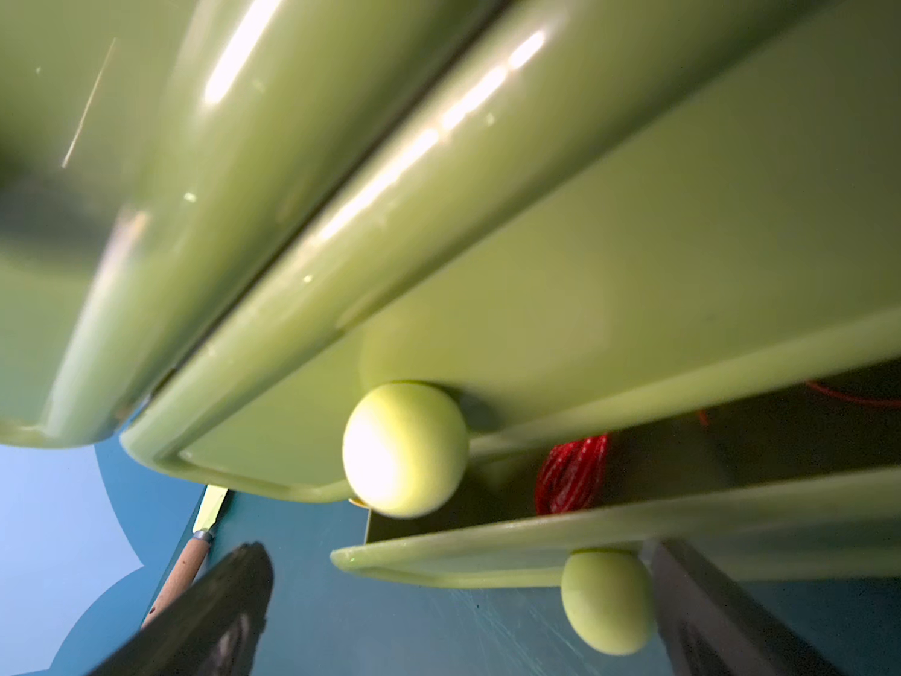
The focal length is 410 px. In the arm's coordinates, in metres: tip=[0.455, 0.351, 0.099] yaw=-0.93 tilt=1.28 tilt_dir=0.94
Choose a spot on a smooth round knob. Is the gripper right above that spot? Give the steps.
Smooth round knob: at (606, 602)
Spot straight below the gripper: (616, 621)
Gap right in the image ≈ 0.022 m, after correcting for the viewing angle (in raw pixels, the point is left of the landing spot)
Gap up in the image ≈ -0.004 m
Image right, in the arm's axes = (cos(yaw), sin(yaw)) = (cos(-0.93), sin(-0.93)) = (0.598, -0.802)
Image up, in the arm's axes = (-sin(yaw), cos(yaw)) = (0.802, 0.598)
Move = gap right * image right + gap up * image up = 0.022 * (0.598, -0.802) + (-0.004) * (0.802, 0.598) = (0.010, -0.020) m
New position = tip + move = (0.455, 0.351) + (0.010, -0.020) = (0.465, 0.331) m
Length of the move = sqrt(0.010^2 + (-0.020)^2) = 0.022 m
Lined up (within 0.02 m)? 0.022 >= 0.02, so no
